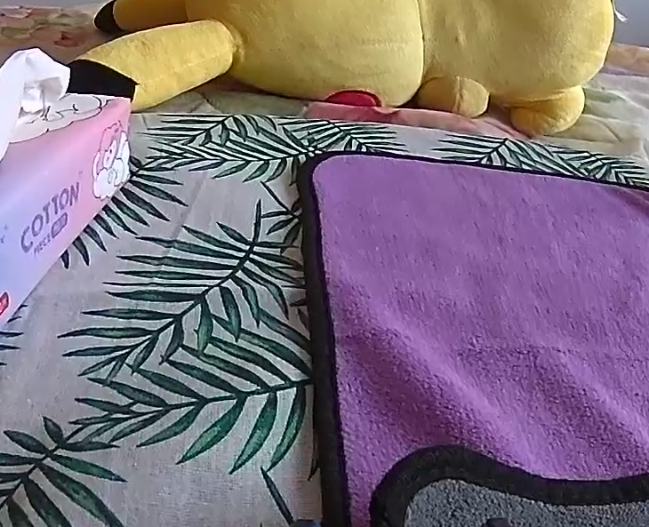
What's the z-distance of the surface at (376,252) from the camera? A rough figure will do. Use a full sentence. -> The surface at (376,252) has a depth from the camera of 12 inches.
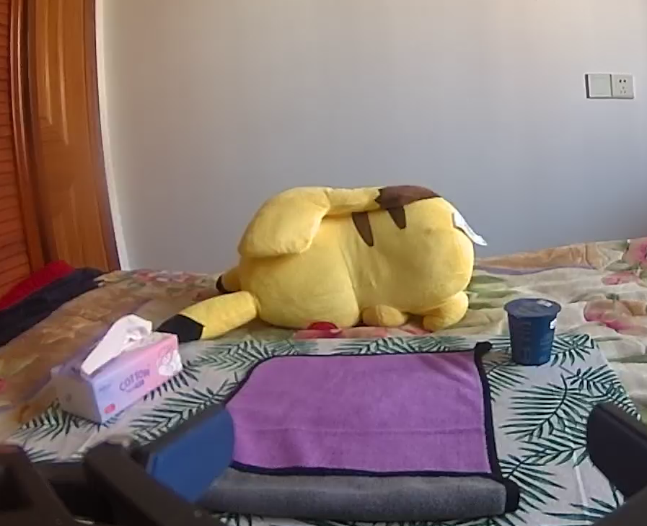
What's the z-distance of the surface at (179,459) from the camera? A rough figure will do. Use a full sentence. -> The surface at (179,459) has a depth from the camera of 4 inches.
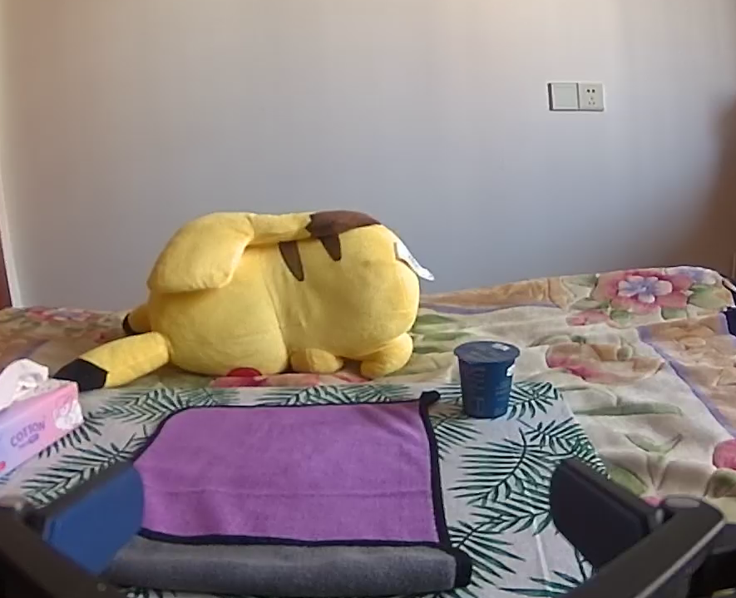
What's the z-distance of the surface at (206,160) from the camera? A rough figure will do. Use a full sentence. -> The surface at (206,160) has a depth from the camera of 71 inches.
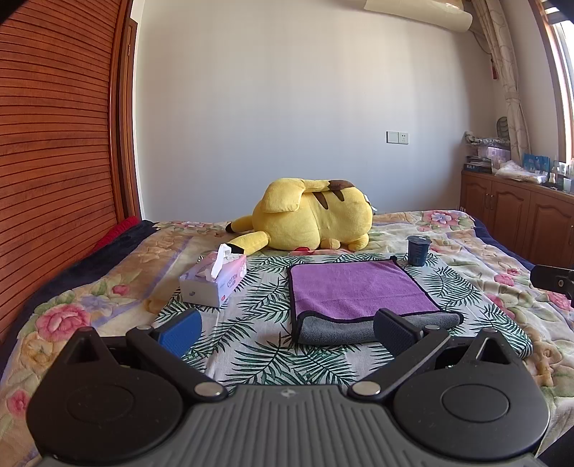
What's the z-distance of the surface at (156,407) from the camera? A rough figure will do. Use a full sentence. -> The surface at (156,407) has a depth from the camera of 2 inches.
